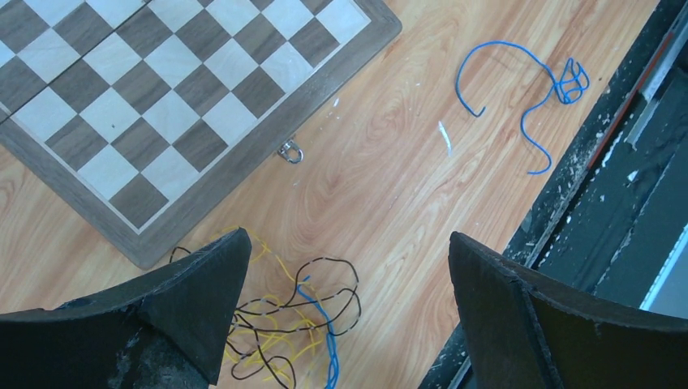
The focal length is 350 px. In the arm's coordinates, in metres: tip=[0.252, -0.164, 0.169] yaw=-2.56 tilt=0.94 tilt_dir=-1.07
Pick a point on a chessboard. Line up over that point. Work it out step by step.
Chessboard: at (161, 89)
Where the gripper would land: (325, 224)
Error right in the picture ~ -0.129 m
Error up in the picture ~ 0.103 m
Picture right, in the arm's axes = (cos(yaw), sin(yaw)) = (cos(-2.56), sin(-2.56)) = (-0.836, -0.549)
Picture up, in the arm's axes = (-sin(yaw), cos(yaw)) = (0.549, -0.836)
Move = error right * picture right + error up * picture up = -0.129 * (-0.836, -0.549) + 0.103 * (0.549, -0.836) = (0.164, -0.015) m
New position = tip + move = (0.252, -0.164) + (0.164, -0.015) = (0.416, -0.179) m
Distance to move = sqrt(0.164**2 + (-0.015)**2) = 0.165 m
Lined up before moving (within 0.02 m)? 0.165 >= 0.02, so no
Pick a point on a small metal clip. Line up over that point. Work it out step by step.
Small metal clip: at (290, 145)
Where the gripper would land: (325, 224)
Error right in the picture ~ -0.031 m
Error up in the picture ~ 0.067 m
Picture right, in the arm's axes = (cos(yaw), sin(yaw)) = (cos(-2.56), sin(-2.56)) = (-0.836, -0.549)
Picture up, in the arm's axes = (-sin(yaw), cos(yaw)) = (0.549, -0.836)
Move = error right * picture right + error up * picture up = -0.031 * (-0.836, -0.549) + 0.067 * (0.549, -0.836) = (0.063, -0.039) m
New position = tip + move = (0.252, -0.164) + (0.063, -0.039) = (0.315, -0.203) m
Distance to move = sqrt(0.063**2 + (-0.039)**2) = 0.074 m
Lined up before moving (within 0.02 m)? 0.074 >= 0.02, so no
